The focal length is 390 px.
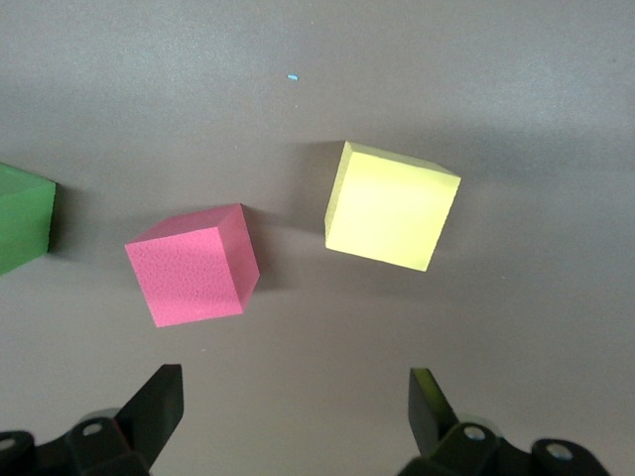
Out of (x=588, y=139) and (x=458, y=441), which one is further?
(x=588, y=139)

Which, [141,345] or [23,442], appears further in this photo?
[141,345]

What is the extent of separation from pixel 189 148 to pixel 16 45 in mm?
124

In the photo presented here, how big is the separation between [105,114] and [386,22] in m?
0.198

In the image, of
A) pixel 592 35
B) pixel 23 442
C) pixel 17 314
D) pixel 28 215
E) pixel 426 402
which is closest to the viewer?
pixel 23 442

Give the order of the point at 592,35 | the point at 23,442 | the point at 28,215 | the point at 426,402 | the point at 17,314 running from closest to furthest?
the point at 23,442, the point at 426,402, the point at 592,35, the point at 28,215, the point at 17,314

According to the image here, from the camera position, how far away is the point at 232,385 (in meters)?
0.339

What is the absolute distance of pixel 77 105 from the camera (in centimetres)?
26.1

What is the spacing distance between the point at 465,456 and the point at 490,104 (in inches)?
9.14

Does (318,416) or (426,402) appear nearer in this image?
(426,402)

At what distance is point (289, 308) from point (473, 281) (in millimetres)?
148

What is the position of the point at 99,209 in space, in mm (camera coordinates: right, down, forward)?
(-165, -24, 286)

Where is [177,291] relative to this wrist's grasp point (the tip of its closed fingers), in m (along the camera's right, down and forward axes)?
(-0.080, -0.031, 0.078)

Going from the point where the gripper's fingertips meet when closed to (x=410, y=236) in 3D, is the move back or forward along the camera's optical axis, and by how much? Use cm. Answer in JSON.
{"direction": "forward", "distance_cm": 6.3}

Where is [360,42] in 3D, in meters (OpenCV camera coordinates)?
(0.026, -0.129, 0.246)

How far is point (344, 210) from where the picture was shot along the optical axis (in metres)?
0.222

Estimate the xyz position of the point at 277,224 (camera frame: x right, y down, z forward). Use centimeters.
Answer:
(-3.2, -1.3, 28.8)

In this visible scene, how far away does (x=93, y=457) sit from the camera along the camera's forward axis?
9.2 centimetres

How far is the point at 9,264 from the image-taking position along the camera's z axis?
0.260 metres

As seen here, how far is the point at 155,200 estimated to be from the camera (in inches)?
11.15

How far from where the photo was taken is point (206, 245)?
0.760 feet

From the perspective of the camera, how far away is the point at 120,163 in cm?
27.4

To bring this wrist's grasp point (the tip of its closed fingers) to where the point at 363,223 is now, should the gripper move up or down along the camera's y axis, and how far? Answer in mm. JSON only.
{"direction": "up", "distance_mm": 73}

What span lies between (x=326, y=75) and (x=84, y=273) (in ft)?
0.787

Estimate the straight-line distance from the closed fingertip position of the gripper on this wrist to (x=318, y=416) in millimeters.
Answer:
210

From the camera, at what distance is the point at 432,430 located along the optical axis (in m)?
0.119

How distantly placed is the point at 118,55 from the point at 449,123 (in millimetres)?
225
